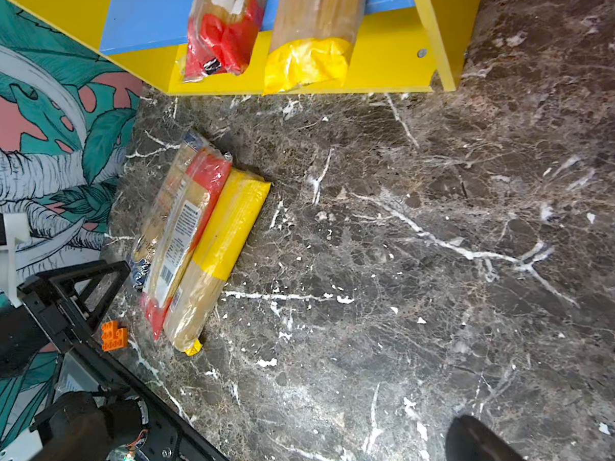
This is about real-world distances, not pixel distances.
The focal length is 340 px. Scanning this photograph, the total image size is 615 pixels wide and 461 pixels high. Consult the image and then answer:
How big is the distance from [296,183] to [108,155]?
0.499 meters

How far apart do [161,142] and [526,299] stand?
0.608m

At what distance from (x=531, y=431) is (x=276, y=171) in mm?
380

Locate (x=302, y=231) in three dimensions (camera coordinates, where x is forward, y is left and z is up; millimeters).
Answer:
(455, 9, -2)

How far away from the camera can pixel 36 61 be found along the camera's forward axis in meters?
0.575

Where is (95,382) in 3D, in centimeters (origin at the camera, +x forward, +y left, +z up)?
(62.6, 41.5, -27.7)

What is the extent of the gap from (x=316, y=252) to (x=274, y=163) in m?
0.142

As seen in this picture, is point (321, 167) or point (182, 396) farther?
point (182, 396)

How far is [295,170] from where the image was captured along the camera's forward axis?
476 mm

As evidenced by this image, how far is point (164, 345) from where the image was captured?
21.65 inches

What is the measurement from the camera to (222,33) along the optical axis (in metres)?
0.319

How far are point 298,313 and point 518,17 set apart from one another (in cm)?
37.8

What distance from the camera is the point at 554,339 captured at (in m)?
0.318

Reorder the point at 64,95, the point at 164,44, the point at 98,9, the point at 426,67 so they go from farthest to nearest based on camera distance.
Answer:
the point at 64,95, the point at 98,9, the point at 164,44, the point at 426,67

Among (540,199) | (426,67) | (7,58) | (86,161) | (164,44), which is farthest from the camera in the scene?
(86,161)

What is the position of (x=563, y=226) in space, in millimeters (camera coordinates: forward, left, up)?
(327, -222, 3)

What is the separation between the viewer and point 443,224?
373 millimetres

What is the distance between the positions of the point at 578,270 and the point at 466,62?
0.220 metres

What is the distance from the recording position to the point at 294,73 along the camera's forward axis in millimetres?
291

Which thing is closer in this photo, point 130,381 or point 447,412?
point 447,412

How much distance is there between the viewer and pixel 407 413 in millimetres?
361

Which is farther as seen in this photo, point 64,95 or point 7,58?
point 64,95

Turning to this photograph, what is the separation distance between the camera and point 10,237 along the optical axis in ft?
1.048
